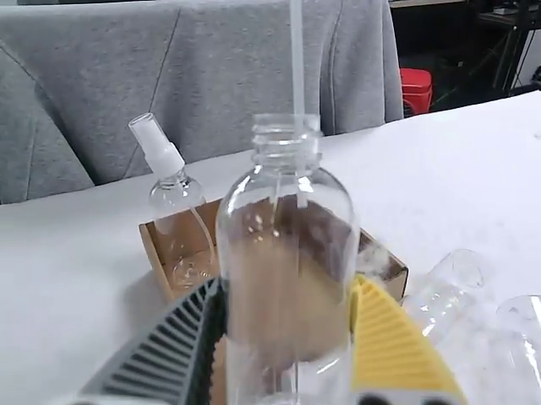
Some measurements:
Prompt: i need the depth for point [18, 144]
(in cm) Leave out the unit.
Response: 46.0

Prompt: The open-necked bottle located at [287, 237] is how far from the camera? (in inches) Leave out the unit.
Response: 3.7

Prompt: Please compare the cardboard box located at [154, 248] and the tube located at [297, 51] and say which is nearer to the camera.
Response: cardboard box

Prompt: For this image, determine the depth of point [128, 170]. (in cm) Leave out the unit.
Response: 53.6

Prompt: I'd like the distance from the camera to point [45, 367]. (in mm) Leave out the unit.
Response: 288

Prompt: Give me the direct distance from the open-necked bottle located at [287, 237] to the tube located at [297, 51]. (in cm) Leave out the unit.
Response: 44.3

